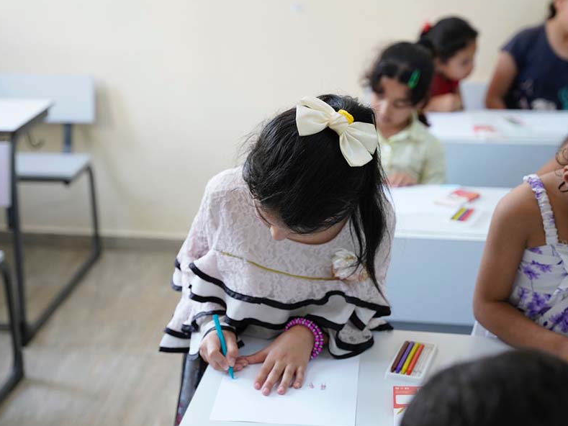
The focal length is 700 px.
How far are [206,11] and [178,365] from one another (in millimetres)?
1470

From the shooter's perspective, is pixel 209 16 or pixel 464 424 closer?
pixel 464 424

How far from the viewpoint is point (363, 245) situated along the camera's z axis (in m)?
1.25

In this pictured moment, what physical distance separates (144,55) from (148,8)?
0.20 meters

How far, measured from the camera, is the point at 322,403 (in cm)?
113

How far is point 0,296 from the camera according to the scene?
2.84 metres

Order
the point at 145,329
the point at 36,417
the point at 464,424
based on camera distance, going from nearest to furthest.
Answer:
1. the point at 464,424
2. the point at 36,417
3. the point at 145,329

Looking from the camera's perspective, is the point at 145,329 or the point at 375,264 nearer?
the point at 375,264

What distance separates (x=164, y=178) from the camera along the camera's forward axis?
3.22 meters

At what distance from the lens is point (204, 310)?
4.22ft

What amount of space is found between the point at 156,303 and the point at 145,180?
67cm

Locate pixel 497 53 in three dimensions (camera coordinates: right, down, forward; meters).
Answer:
(0.89, -0.66, 2.96)

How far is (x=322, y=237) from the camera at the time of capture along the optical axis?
4.14 feet

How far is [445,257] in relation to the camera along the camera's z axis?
1.68 m

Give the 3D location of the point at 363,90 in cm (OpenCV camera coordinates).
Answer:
(33, -51, 292)

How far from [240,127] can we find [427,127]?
39.7 inches

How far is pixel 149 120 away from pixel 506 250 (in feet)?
6.98

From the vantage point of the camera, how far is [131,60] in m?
3.03

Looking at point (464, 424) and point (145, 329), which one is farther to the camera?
point (145, 329)

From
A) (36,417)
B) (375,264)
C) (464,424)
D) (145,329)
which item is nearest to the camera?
(464,424)

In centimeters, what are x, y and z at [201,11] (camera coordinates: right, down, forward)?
(-34, -84, 295)

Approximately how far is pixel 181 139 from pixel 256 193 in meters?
2.08

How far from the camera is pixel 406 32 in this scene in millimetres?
2955
